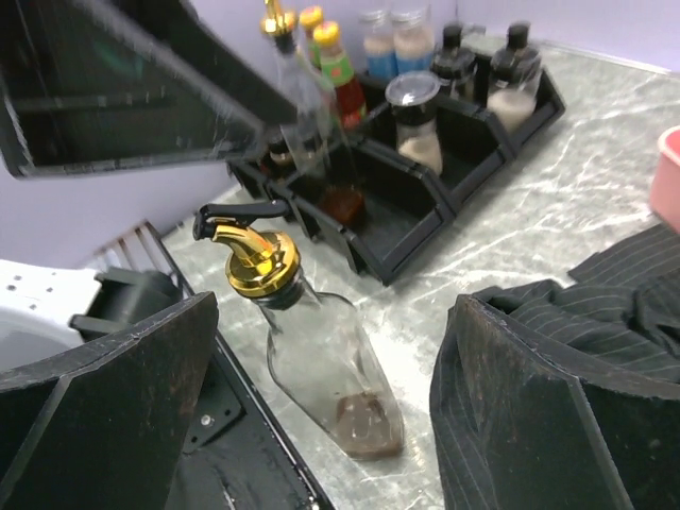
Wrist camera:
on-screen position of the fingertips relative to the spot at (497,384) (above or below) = above
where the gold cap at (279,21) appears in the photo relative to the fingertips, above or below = above
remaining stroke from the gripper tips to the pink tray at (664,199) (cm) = 23.9
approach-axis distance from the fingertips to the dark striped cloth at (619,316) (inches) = 3.8
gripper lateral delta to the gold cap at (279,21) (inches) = left by 2.2
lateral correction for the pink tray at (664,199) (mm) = right by 331
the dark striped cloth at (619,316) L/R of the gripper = right
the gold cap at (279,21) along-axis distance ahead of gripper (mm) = 304
